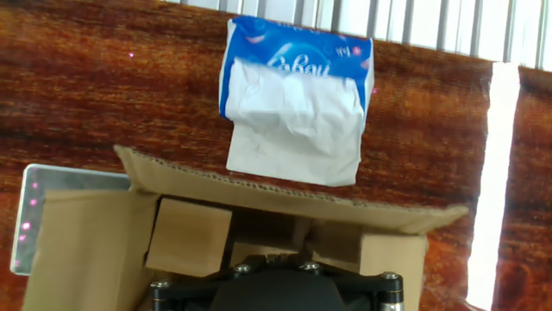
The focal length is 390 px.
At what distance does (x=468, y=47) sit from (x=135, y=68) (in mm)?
363

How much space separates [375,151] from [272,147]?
0.113 m

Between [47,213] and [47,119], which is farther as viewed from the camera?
[47,119]

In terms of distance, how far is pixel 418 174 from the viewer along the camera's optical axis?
433 mm

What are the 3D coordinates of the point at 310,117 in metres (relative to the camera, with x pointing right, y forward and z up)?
(0.030, 0.370, 0.041)

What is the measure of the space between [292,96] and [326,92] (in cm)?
3.2

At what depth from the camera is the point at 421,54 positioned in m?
0.433

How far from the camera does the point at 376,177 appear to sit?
16.83 inches

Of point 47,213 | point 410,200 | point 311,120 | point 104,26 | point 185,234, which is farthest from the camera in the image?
point 410,200

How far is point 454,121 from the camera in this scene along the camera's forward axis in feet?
1.434

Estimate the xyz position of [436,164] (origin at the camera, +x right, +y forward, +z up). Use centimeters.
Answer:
(17.5, 43.5, -0.4)

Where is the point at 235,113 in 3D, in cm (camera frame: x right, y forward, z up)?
(-4.2, 36.7, 4.5)

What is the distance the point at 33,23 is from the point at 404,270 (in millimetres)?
413

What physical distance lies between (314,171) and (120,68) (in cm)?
22.6

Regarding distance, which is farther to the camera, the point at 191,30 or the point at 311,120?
the point at 191,30

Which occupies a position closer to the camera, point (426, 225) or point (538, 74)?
point (426, 225)

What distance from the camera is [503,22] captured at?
44.4cm

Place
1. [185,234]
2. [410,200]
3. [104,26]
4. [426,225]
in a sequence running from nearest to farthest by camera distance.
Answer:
[426,225] → [185,234] → [104,26] → [410,200]

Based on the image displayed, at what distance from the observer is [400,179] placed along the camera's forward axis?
1.412ft

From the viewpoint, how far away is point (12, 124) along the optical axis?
0.387 m

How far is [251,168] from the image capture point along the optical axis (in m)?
0.411

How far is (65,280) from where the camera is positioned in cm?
22.7

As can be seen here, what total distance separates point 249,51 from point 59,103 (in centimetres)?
19.9
